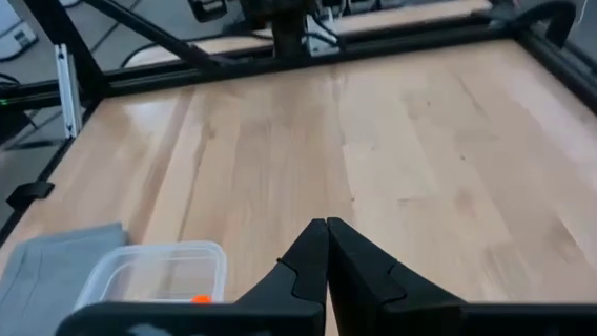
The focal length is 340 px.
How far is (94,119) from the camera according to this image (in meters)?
0.570

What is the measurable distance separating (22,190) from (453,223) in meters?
0.541

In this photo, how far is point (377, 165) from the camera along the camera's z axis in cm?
40.0

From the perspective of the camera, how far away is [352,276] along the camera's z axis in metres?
0.073

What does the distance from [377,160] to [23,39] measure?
12.806 feet

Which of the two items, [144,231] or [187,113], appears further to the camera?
[187,113]

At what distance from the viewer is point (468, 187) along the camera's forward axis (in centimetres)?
35.9

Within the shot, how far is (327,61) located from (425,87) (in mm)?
168

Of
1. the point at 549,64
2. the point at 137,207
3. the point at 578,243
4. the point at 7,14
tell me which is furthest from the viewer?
the point at 7,14

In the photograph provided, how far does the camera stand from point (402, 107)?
1.540ft

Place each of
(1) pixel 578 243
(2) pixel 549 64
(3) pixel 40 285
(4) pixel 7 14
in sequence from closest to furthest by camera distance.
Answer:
(1) pixel 578 243 < (3) pixel 40 285 < (2) pixel 549 64 < (4) pixel 7 14

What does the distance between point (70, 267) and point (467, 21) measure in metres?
0.669

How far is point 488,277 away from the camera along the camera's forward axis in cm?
29.1

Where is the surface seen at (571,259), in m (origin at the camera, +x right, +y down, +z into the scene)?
(0.232, 0.078, 0.290)

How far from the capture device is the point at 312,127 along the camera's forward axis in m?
0.467

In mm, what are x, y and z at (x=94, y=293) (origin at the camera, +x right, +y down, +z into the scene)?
(-172, 105, 278)

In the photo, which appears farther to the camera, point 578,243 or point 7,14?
point 7,14

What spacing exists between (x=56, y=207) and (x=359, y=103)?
0.429 meters

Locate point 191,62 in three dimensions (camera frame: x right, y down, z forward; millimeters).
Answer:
(-182, -179, 578)

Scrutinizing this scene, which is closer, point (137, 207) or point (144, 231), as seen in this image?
point (144, 231)

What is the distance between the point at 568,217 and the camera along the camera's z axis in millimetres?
318

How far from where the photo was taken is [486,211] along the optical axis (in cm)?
33.6

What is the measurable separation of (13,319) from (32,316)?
0.055 ft
